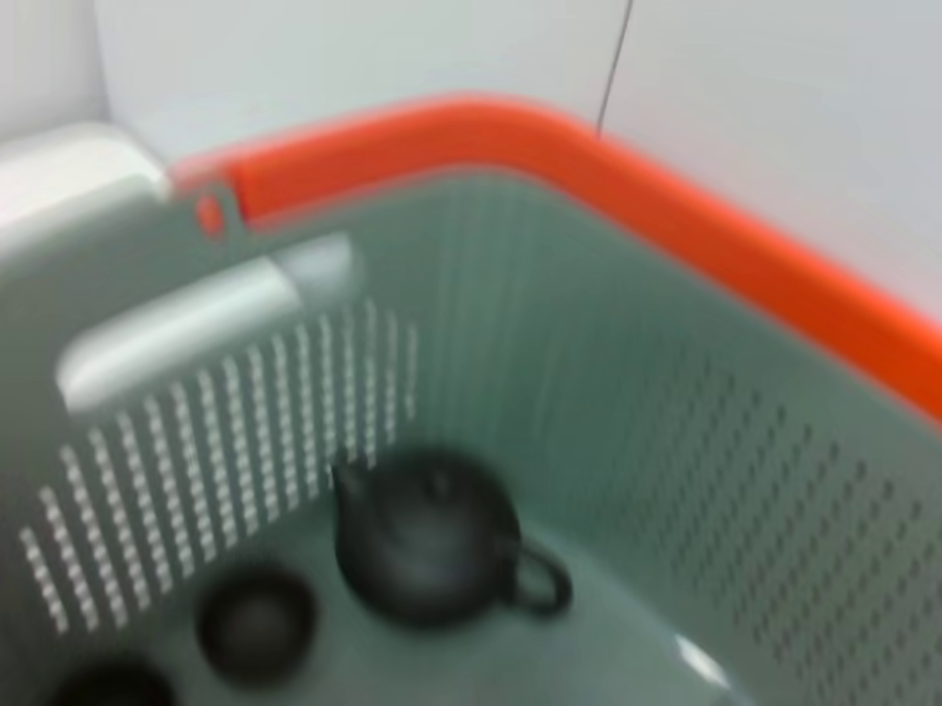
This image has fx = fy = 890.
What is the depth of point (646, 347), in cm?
33.3
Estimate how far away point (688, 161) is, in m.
0.32
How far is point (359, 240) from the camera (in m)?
0.32
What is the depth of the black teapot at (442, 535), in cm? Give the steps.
Actual span ≈ 8.0 cm
Edge pixels: (335, 545), (518, 529)
Span in the image = √((518 − 335)² + (545 − 529)²) = 184 px
Distance = focal length × actual span ÷ span in the image = 890 × 8.0 ÷ 184 = 38.7 cm
